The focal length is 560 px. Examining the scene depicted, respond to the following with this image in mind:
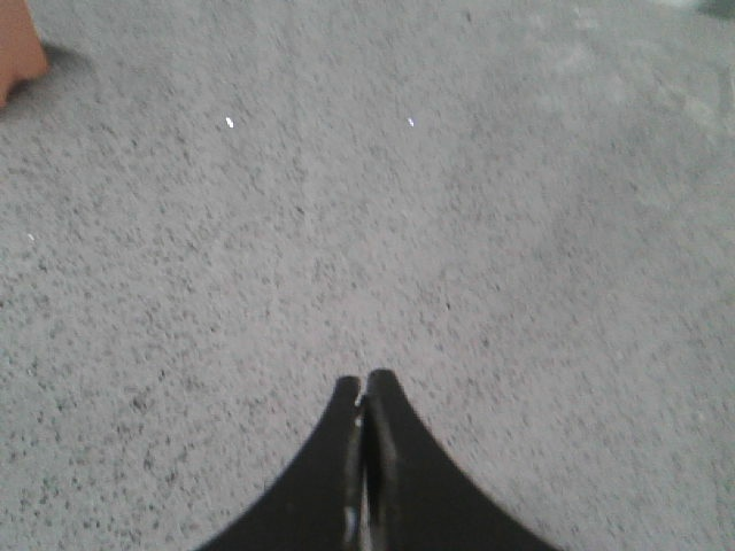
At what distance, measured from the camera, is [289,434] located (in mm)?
250

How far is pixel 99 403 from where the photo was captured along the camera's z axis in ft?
0.80

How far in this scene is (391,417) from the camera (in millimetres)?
93

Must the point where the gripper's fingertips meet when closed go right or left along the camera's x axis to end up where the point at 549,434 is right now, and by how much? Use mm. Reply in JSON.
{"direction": "right", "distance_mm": 86}

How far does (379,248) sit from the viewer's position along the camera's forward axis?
1.052 ft

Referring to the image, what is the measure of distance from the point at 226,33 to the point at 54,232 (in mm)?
204

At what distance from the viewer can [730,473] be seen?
0.903 ft

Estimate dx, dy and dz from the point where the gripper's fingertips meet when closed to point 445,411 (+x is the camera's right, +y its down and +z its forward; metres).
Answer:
(0.036, 0.039, 0.152)

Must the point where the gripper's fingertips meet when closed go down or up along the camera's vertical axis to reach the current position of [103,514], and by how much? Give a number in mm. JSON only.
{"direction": "down", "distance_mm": 66}

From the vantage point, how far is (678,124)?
0.45m

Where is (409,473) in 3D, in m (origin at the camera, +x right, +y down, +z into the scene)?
(0.006, 0.029, 0.077)

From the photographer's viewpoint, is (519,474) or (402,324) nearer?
(519,474)

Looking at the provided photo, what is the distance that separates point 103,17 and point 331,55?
161 millimetres

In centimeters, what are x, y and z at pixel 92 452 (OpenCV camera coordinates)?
(-11.0, 7.8, 23.2)

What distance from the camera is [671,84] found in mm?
479

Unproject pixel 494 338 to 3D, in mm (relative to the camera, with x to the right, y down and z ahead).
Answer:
(69, 40, 298)

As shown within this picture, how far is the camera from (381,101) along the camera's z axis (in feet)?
1.31

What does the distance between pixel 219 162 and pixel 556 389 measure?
22.7cm

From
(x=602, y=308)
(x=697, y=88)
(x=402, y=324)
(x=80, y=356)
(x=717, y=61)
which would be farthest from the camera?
(x=717, y=61)

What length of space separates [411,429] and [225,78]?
34.8cm

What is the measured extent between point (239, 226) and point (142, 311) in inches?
2.75

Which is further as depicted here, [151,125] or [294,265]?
[151,125]

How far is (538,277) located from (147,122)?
9.94 inches

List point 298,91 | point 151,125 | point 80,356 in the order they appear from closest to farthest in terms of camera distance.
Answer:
point 80,356 → point 151,125 → point 298,91

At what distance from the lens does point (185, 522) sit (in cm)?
22.3

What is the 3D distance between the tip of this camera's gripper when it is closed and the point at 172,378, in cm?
16.6

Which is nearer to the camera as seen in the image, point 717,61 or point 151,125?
point 151,125
